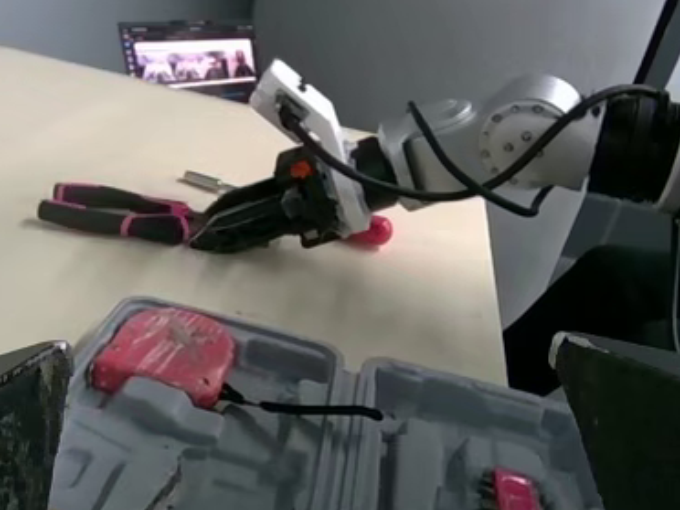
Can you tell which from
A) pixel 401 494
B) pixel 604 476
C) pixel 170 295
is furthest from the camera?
pixel 170 295

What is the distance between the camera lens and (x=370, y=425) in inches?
12.37

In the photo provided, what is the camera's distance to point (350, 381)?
0.342 m

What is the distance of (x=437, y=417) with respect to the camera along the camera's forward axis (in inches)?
13.27

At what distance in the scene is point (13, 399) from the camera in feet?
0.251

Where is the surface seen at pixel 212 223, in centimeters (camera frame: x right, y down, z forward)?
(-8.3, -2.0, 46.4)

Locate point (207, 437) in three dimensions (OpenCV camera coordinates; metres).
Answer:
(-0.054, 0.075, 0.290)

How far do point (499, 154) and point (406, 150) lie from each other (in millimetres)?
55

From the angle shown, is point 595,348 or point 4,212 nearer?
point 595,348

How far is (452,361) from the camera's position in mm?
401

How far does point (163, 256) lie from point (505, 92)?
8.79 inches

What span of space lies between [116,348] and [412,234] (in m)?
0.286

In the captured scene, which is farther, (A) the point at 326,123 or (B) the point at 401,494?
(A) the point at 326,123

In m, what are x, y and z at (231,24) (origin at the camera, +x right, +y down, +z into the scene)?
(-0.158, -0.334, 1.047)

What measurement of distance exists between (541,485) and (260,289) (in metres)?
0.197

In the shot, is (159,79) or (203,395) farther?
(159,79)

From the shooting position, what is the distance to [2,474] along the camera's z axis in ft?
0.235

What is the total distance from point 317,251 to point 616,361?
0.404 meters

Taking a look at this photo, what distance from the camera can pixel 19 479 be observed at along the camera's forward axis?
76mm

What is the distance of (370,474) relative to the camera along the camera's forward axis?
0.952ft

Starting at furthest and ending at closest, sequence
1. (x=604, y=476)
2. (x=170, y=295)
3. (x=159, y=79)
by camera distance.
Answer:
(x=159, y=79), (x=170, y=295), (x=604, y=476)

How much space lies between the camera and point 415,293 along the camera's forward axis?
1.524ft

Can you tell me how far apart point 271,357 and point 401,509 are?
0.103 m
